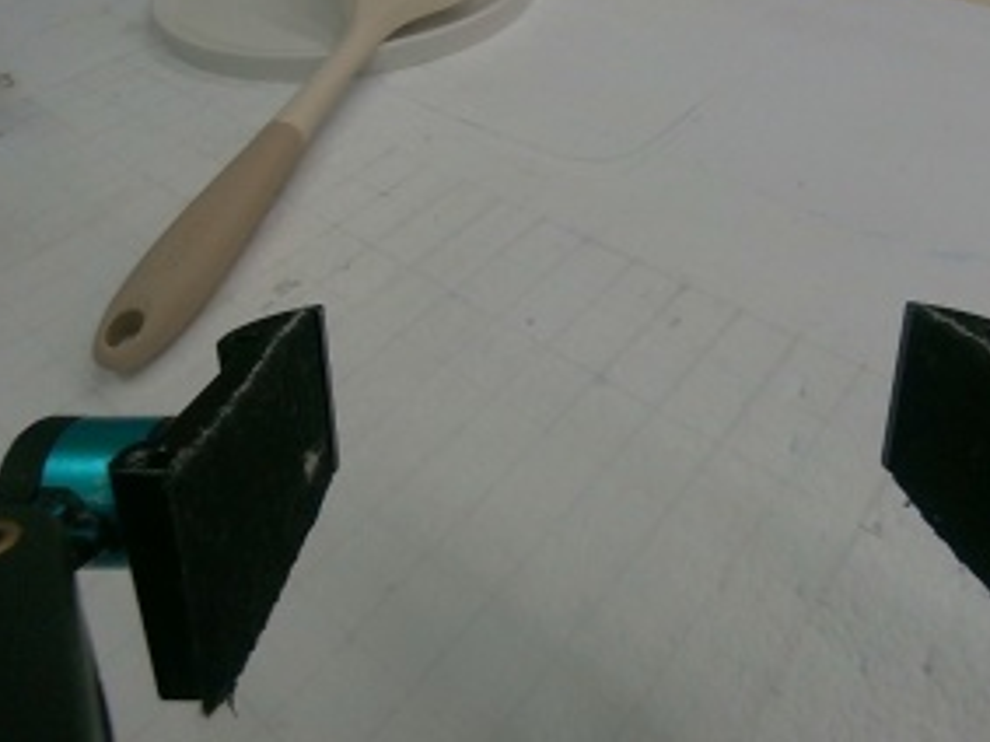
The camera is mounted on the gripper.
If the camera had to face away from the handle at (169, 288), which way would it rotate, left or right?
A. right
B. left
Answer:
A
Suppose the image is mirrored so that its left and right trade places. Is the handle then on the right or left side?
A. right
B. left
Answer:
A
